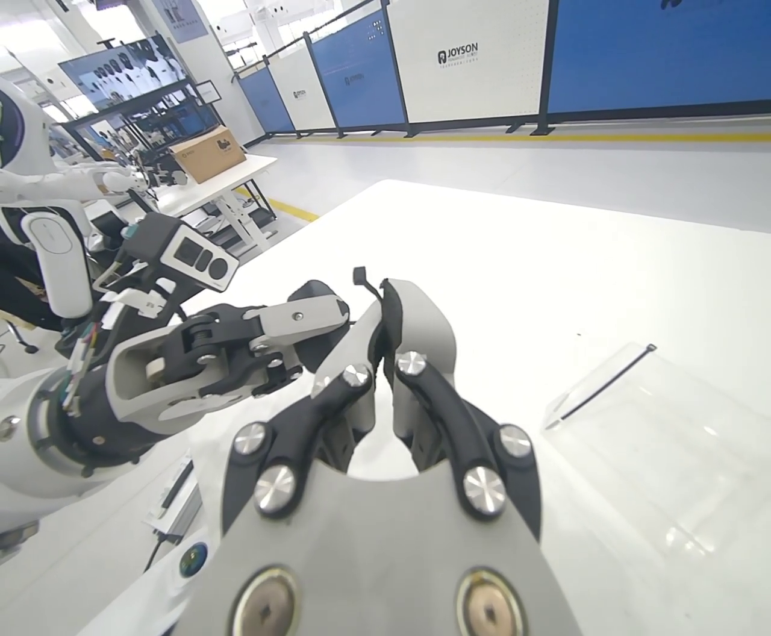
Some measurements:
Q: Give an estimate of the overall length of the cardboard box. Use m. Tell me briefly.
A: Maybe 0.293 m.
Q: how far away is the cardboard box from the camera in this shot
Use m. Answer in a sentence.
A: That's 1.381 m.
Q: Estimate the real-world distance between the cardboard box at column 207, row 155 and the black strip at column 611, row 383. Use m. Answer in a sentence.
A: I'd say 1.840 m.
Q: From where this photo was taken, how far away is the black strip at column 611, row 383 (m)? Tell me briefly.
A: Depth: 0.228 m.
